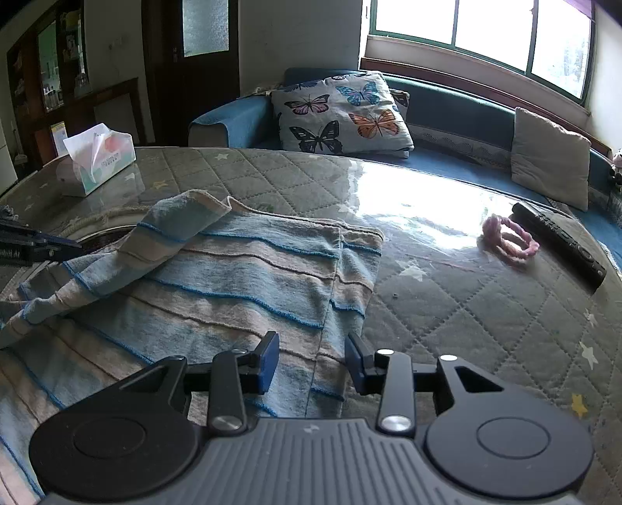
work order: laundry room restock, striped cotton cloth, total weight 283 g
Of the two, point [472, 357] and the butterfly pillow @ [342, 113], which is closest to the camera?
I'd say point [472, 357].
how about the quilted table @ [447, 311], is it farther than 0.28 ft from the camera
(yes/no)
yes
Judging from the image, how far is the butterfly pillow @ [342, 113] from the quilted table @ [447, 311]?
It comes to 4.2 ft.
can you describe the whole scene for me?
a robot gripper is reaching over a round table with a grey quilted, star-patterned cover, where a striped cloth lies near a few small household items. behind it there's a blue sofa with cushions under a big window. daylight comes in and makes a bright glare on the table.
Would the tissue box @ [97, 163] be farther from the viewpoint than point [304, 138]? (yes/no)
no
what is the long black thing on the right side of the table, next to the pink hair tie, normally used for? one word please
controlling
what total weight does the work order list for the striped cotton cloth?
the work order lists a total weight of 283 g.
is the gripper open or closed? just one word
open
